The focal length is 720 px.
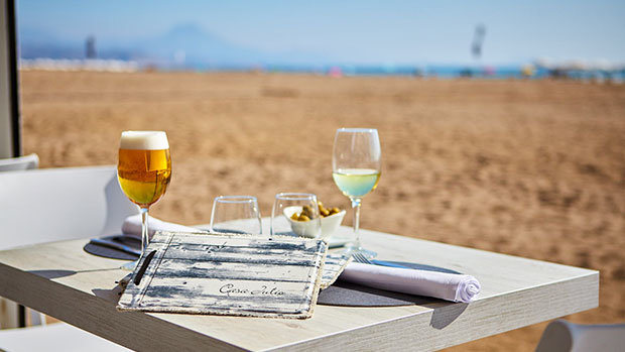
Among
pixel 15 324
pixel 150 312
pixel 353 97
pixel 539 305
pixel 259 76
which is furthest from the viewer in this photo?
pixel 259 76

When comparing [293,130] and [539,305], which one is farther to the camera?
[293,130]

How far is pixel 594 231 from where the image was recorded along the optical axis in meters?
6.43

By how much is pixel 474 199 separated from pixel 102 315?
23.5ft

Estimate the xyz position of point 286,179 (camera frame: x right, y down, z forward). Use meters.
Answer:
(-0.32, 0.04, 8.85)

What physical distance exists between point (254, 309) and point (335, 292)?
0.15 metres

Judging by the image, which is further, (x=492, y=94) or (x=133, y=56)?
(x=133, y=56)

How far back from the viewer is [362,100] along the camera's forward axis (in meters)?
21.3

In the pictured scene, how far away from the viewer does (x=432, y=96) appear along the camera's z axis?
75.8 ft

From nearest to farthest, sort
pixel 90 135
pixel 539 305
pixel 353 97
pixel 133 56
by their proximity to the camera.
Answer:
1. pixel 539 305
2. pixel 90 135
3. pixel 353 97
4. pixel 133 56

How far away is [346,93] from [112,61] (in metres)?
47.4

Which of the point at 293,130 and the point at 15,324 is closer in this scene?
the point at 15,324

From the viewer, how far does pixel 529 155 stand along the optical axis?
11.4m

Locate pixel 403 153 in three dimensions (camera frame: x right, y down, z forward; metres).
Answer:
(1.39, -0.34, 10.98)

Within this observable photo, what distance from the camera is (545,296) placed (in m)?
1.15

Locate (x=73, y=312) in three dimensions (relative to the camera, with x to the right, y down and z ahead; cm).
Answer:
(-36, 21, 109)

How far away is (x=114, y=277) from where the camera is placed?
116 cm

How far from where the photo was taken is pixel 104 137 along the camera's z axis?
481 inches

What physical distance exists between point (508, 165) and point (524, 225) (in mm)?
3688

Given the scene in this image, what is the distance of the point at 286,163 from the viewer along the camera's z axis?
1004 cm

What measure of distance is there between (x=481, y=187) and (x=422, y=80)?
99.0ft

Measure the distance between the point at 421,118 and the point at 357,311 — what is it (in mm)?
15334

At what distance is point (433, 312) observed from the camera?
3.24 feet
